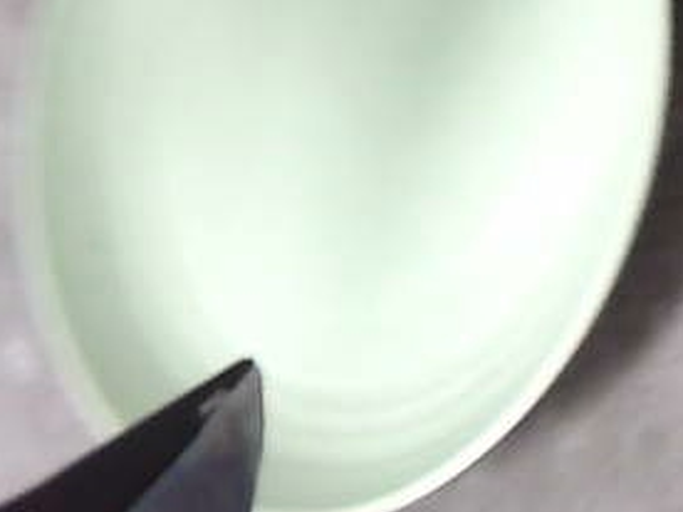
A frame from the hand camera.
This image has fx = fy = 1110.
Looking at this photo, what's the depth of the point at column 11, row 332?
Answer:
38.7 centimetres.
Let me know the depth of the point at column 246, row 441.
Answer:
I'd estimate 12.5 centimetres.
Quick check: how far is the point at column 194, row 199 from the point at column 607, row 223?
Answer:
Just about 14.6 centimetres.
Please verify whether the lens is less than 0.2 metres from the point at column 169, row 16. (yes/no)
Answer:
No.
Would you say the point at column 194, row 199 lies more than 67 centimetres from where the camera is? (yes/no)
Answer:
No.
